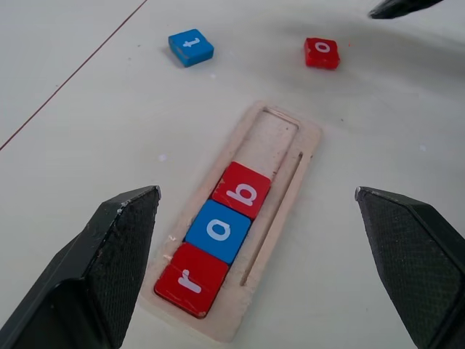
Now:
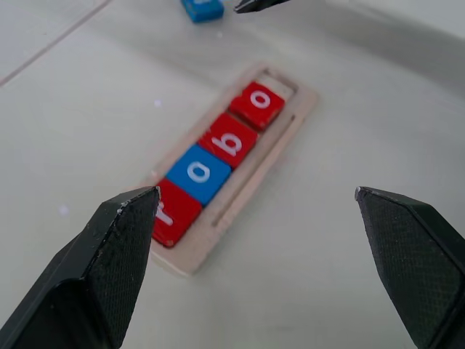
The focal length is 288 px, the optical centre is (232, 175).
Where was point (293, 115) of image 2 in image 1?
[300, 152]
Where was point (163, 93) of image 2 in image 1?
[167, 147]
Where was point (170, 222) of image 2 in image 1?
[198, 290]
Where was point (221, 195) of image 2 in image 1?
[245, 250]
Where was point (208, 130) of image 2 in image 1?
[221, 181]
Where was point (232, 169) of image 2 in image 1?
[251, 221]
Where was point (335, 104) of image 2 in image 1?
[338, 135]
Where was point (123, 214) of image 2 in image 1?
on the gripper
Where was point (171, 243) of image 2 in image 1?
[203, 313]
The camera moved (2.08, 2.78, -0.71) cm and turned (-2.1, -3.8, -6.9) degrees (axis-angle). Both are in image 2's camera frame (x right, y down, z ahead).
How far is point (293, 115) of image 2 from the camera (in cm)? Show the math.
Match in image 1: (300, 152)
Lens distortion: small
Corrected for the turn = (300, 152) rotated by (2.1, 3.8, 6.9) degrees = (324, 151)
Shift in y = 151 - 115 = 36 px
Pixels from centre = 151 - 175 = -24 px
Depth = (focal length × move down - pixels from centre × move ahead) / shift = (288 × 2.78 - (-24) × (-0.71)) / 36 = (800.64 - 17.04) / 36 = 783.6 / 36 = 21.8 cm
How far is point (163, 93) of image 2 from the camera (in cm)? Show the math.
Match in image 1: (167, 147)
Lens distortion: small
Corrected for the turn = (167, 147) rotated by (2.1, 3.8, 6.9) degrees = (191, 130)
Shift in y = 130 - 93 = 37 px
Pixels from centre = 130 - 175 = -45 px
Depth = (focal length × move down - pixels from centre × move ahead) / shift = (288 × 2.78 - (-45) × (-0.71)) / 37 = (800.64 - 31.95) / 37 = 768.69 / 37 = 20.8 cm
